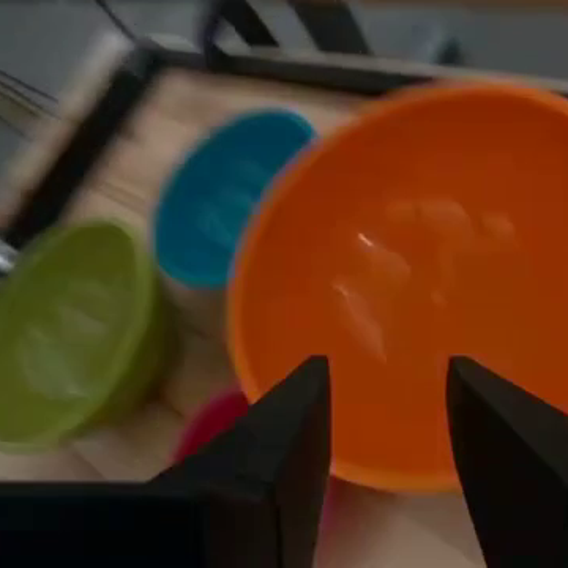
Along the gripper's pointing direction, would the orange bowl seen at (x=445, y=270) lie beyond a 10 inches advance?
No.
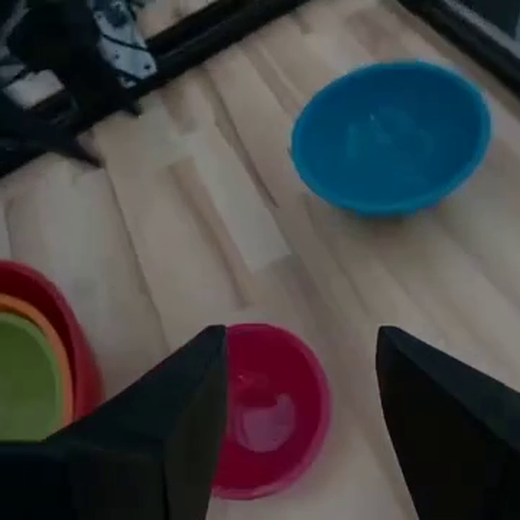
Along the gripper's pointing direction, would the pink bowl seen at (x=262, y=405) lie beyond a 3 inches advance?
Yes.
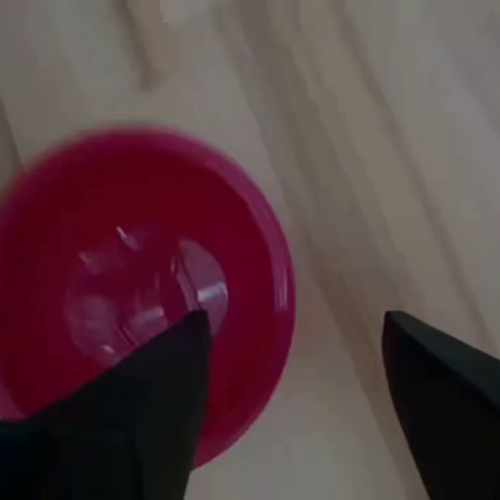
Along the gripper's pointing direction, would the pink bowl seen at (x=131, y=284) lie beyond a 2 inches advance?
Yes.
